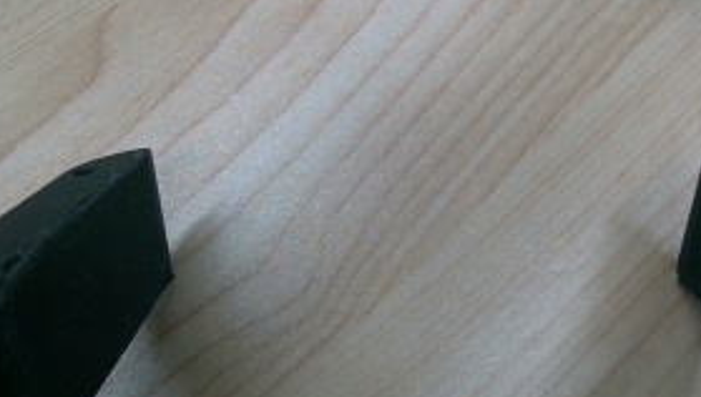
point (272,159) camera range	0.105 m.
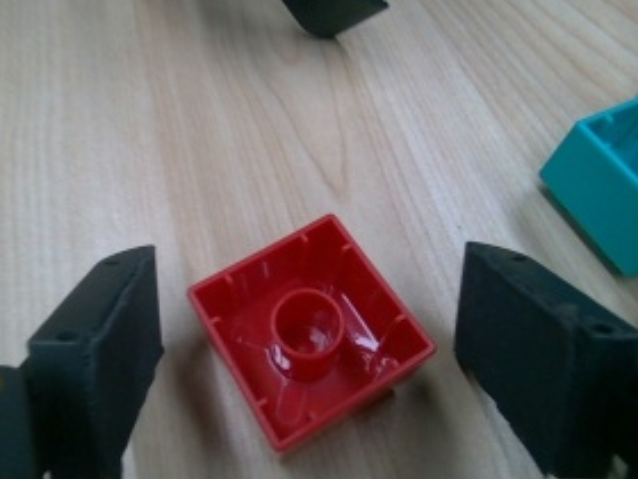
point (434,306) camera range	0.113 m.
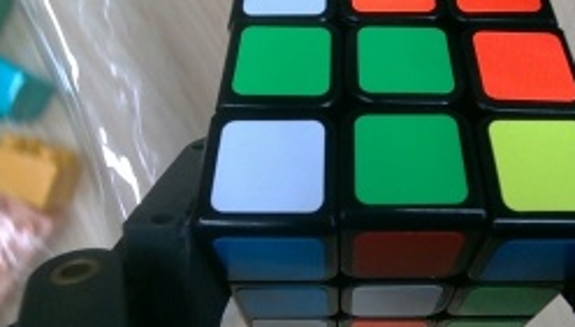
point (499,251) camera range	0.071 m.
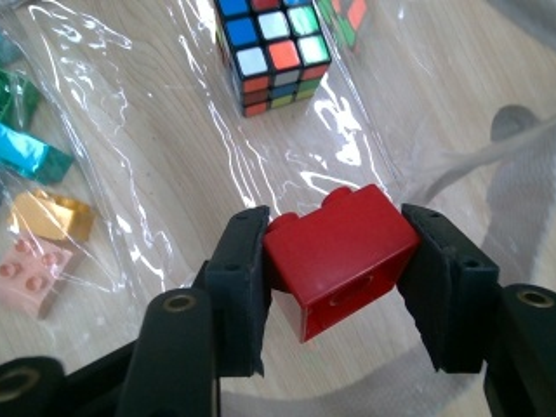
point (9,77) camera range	0.232 m.
